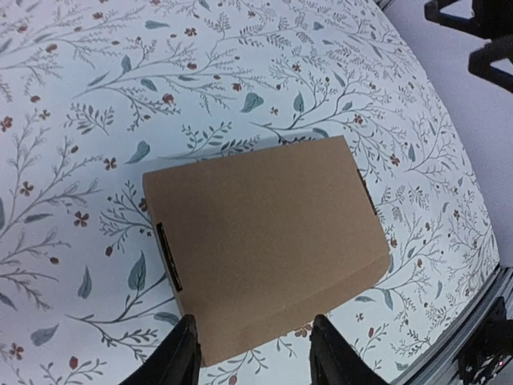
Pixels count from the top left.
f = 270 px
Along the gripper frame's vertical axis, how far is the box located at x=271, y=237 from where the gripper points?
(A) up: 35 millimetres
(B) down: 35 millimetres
B
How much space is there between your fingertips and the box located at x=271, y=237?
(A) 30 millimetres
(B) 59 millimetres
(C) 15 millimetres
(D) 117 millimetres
D
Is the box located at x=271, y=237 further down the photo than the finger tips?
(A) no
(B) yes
A
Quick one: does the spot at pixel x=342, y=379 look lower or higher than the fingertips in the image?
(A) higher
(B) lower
B
